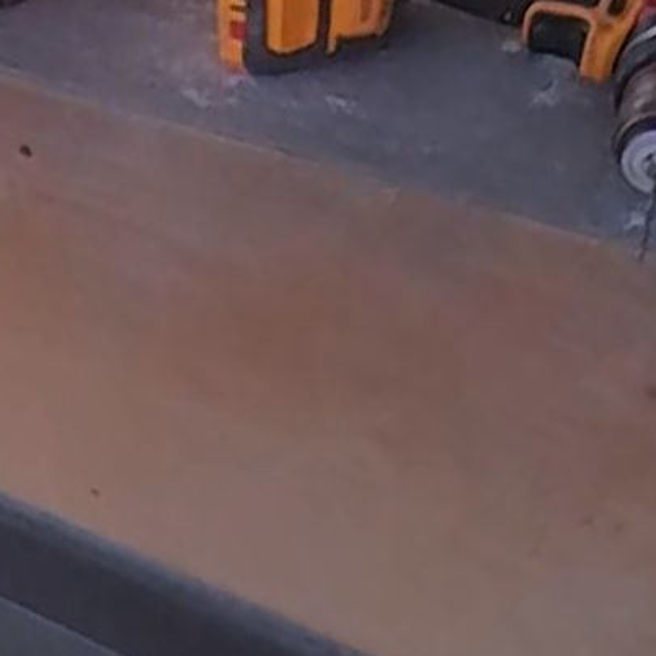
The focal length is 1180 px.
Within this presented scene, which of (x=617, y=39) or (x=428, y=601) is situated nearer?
(x=617, y=39)

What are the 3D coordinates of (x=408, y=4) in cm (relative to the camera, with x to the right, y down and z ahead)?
(4.2, -17.0, 61.9)

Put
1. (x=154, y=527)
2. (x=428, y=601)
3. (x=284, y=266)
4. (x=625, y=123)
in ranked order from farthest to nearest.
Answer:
(x=154, y=527) > (x=428, y=601) > (x=284, y=266) > (x=625, y=123)

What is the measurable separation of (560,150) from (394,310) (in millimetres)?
104

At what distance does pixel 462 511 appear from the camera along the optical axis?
0.63m

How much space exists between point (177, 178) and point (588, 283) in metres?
0.20

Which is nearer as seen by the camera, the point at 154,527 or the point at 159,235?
the point at 159,235

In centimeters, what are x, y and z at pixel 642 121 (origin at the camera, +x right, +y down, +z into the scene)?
(12.5, -8.3, 47.9)

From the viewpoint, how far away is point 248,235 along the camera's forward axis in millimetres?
565

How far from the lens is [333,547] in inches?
27.98

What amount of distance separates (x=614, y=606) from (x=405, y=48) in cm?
30.4

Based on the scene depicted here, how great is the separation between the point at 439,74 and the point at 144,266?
0.18 m

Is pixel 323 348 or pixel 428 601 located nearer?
pixel 323 348

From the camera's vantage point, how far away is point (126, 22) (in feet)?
2.09

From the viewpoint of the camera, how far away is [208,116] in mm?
562

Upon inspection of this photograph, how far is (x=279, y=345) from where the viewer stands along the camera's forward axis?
2.012ft

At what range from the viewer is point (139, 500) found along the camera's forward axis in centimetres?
79.3

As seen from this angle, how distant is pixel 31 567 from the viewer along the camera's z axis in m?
0.89

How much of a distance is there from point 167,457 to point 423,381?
22.8 centimetres

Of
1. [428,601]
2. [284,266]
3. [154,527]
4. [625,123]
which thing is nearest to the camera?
[625,123]

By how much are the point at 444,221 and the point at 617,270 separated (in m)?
0.07

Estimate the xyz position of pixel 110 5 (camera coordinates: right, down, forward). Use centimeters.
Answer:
(-12.2, -18.0, 65.1)

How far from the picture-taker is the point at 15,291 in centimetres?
70.3
